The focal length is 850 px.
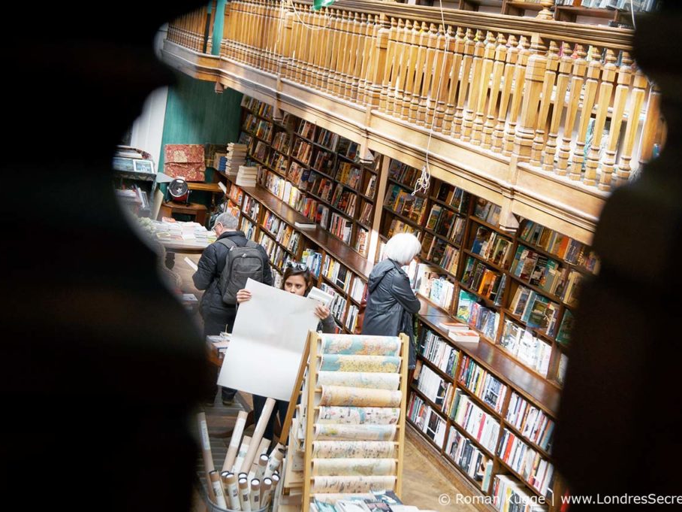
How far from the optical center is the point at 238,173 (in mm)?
13145

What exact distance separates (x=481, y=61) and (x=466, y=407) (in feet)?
9.71

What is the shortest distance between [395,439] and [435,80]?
108 inches

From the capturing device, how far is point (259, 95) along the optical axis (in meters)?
10.2

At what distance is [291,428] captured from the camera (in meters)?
4.97

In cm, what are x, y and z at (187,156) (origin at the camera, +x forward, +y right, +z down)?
(1445, -262, -170)

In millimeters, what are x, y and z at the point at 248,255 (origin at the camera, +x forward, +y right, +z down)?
(6670, -725, -6)

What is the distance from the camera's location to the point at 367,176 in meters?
9.70

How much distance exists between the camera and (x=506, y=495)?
21.3ft

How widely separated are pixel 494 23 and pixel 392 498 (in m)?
3.05

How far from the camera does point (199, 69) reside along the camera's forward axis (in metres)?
11.9

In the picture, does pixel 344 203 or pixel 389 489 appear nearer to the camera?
pixel 389 489

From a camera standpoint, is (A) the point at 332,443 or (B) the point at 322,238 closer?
(A) the point at 332,443

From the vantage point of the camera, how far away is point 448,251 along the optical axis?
8.03 metres

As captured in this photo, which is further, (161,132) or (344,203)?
(161,132)

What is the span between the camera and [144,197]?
394 inches

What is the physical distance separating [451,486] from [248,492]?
9.46ft

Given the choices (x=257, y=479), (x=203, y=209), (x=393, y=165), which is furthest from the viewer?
(x=203, y=209)

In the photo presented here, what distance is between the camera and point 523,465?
6461 mm

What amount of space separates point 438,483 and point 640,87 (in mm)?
3806

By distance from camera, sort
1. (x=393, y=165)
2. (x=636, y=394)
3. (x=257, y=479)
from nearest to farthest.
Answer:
(x=636, y=394) < (x=257, y=479) < (x=393, y=165)

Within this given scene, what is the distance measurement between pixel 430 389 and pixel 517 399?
4.22ft

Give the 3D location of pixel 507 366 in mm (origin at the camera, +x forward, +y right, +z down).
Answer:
(6828, 1342, 891)
